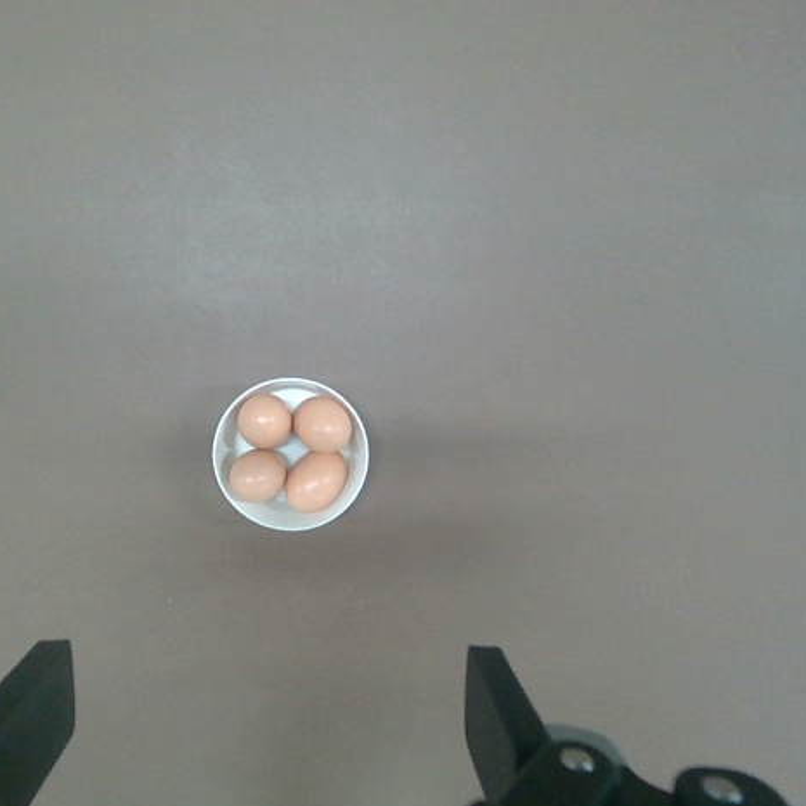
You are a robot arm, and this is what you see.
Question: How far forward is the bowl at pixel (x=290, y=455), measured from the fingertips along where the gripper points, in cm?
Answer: 37.5 centimetres

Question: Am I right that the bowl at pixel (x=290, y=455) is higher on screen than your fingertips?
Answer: yes

